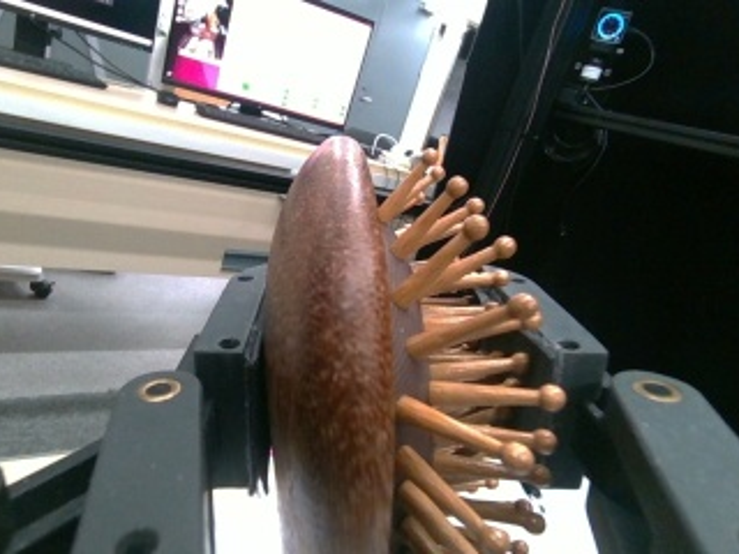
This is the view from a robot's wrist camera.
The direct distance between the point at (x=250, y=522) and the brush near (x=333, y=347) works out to 0.31 m.
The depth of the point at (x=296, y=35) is 1.53 m.
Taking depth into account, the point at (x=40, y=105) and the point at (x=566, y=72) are 1.20 m apart.
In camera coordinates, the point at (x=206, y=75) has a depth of 1.47 m.
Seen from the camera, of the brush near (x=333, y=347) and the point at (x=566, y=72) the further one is the point at (x=566, y=72).
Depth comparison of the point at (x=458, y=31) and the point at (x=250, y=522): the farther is the point at (x=458, y=31).
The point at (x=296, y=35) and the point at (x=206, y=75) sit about 0.30 m from each other.
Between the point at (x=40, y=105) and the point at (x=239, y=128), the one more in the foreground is the point at (x=40, y=105).
